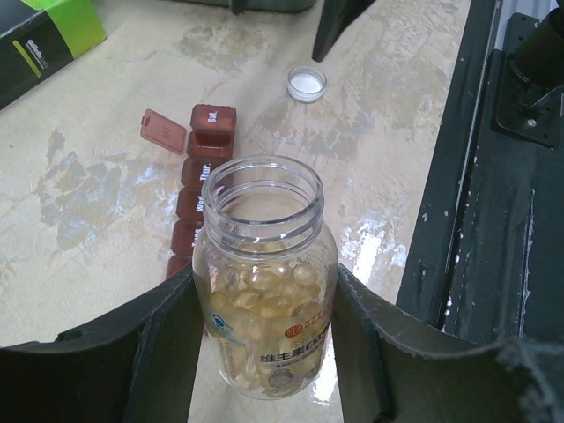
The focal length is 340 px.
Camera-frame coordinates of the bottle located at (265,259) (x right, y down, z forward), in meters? (-0.006, 0.013, 0.098)
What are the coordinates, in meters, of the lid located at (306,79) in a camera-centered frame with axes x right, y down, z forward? (0.020, -0.144, 0.367)
